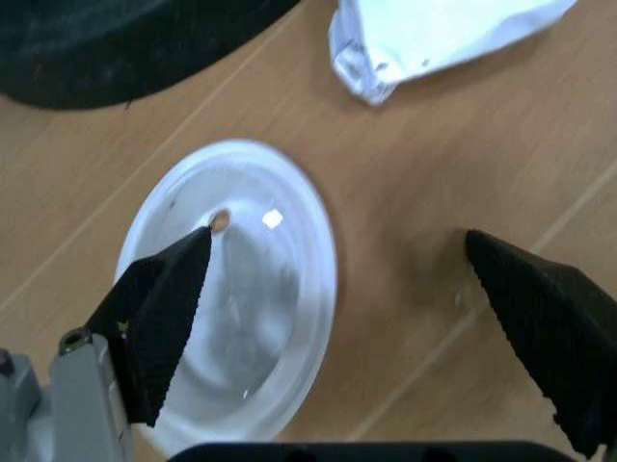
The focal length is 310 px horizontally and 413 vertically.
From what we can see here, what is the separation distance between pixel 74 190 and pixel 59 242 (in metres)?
0.025

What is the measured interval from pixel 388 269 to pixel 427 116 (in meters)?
0.059

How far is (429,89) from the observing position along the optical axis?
15.0cm

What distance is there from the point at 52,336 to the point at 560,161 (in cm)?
25.5

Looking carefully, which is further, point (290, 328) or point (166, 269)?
point (290, 328)

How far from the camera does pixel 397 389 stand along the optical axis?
0.125 meters

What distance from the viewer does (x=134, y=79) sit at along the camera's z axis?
183 mm

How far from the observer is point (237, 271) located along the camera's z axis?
148 mm

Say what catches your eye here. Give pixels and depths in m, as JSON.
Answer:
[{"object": "flat lid", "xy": [236, 289], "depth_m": 0.147}]

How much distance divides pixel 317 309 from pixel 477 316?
0.064 metres

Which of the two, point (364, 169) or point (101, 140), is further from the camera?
point (101, 140)

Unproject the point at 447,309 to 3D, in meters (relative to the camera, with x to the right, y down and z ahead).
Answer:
(0.057, 0.023, 0.127)

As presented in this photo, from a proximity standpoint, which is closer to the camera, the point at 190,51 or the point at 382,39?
the point at 382,39

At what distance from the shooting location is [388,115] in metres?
0.152

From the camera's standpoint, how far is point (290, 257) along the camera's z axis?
141 millimetres

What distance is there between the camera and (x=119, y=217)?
17.7cm

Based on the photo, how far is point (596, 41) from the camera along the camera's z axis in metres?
0.137

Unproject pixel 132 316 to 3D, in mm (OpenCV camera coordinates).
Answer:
(-44, 15, 79)
